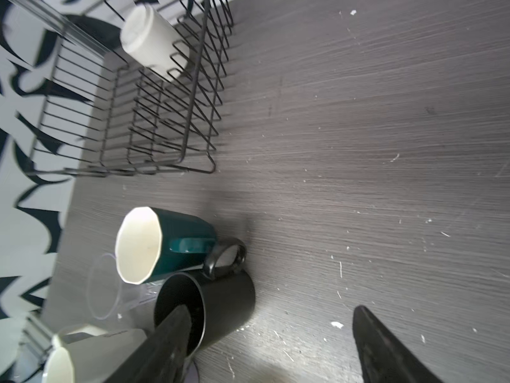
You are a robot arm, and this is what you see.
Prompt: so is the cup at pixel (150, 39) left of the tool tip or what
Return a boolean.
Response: true

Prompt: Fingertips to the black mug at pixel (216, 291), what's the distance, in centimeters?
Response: 16.1

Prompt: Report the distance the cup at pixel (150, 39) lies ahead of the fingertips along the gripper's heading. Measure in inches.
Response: 13.4

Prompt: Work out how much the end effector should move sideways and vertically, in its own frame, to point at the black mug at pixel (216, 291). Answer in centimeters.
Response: 6.5 to the left and 10.7 down

